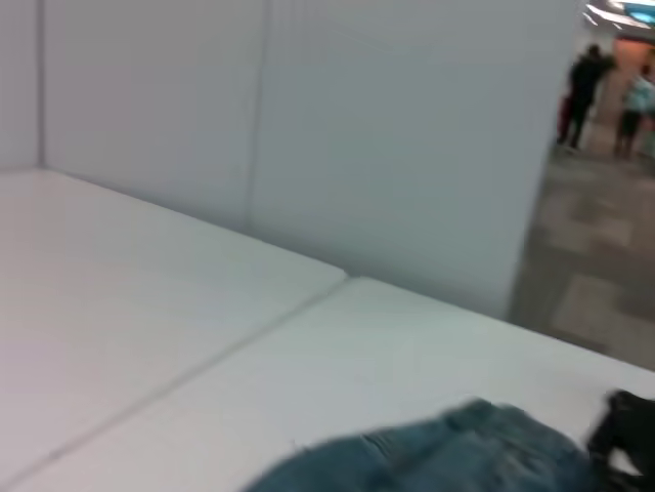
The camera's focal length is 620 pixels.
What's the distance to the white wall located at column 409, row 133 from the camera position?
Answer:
Close to 79.9 cm.
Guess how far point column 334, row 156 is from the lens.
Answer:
Depth: 85.4 cm.
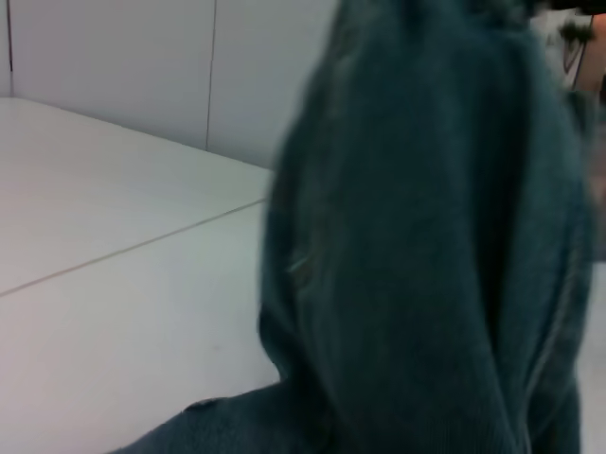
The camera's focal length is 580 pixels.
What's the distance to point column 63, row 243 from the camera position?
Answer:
Close to 48.3 cm.
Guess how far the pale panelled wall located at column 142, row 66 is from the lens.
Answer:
Depth: 88.7 cm.
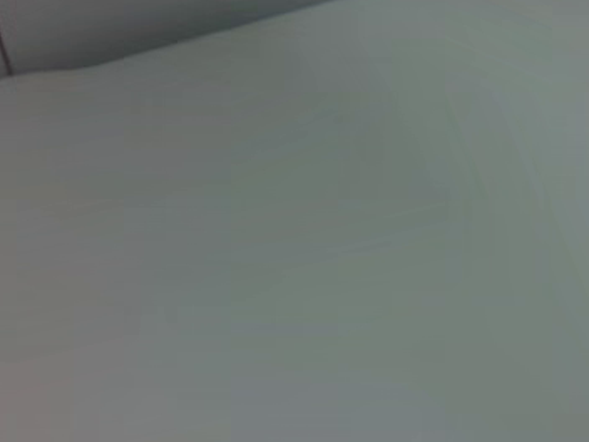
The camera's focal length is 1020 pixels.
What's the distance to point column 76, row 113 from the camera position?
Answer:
Close to 76.7 cm.
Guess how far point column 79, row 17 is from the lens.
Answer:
Depth: 82.1 cm.
